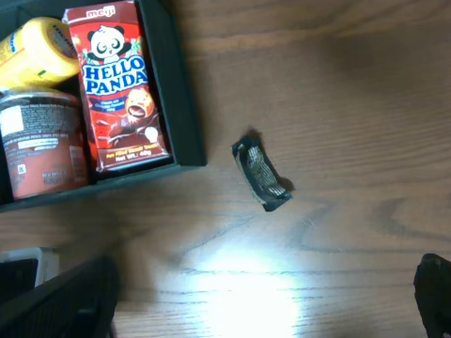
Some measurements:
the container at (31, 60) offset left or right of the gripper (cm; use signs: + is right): -22.3
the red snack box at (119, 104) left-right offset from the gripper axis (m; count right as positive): -0.125
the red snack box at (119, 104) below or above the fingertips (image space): above
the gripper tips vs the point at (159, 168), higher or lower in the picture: lower
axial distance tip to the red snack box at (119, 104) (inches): 7.2
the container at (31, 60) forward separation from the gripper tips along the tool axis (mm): 227
